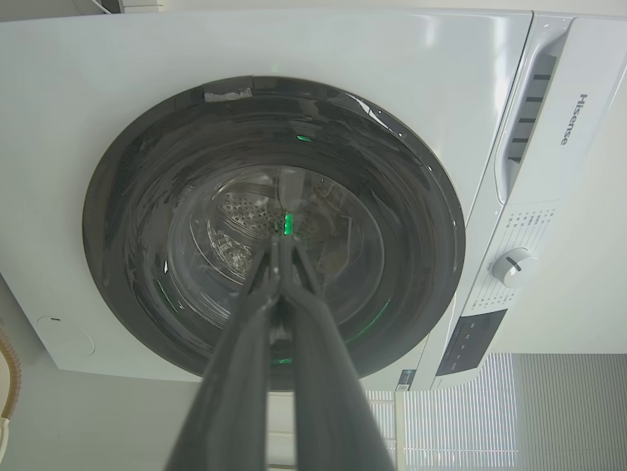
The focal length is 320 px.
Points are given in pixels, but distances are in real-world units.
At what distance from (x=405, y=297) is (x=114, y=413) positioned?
856mm

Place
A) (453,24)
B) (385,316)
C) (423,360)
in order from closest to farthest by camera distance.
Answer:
1. (453,24)
2. (385,316)
3. (423,360)

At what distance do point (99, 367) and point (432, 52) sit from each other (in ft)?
2.39

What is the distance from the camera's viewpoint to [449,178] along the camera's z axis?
0.36 m

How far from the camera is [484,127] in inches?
14.17

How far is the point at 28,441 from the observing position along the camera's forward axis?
1.773ft

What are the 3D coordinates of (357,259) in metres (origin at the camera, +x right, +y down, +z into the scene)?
(0.063, 0.034, 0.468)

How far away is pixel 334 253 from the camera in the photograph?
0.48 m

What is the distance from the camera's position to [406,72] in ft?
1.05

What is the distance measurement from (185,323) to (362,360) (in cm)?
28.3

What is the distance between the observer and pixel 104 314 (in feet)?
1.64

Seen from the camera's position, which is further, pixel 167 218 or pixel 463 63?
pixel 167 218

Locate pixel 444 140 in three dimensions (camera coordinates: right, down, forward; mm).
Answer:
(145, -105, 361)

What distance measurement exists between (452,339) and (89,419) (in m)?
0.84

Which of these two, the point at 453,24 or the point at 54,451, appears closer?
the point at 453,24

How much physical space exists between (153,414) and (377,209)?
3.580 feet

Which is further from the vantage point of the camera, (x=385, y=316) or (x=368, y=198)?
(x=385, y=316)

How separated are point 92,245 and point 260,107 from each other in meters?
0.28

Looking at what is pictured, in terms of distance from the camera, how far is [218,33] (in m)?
0.30

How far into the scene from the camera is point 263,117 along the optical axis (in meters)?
0.32

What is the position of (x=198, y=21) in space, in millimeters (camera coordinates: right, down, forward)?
(-113, -212, 295)

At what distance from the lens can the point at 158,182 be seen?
0.36 metres

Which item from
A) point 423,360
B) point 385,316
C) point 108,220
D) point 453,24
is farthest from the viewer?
point 423,360
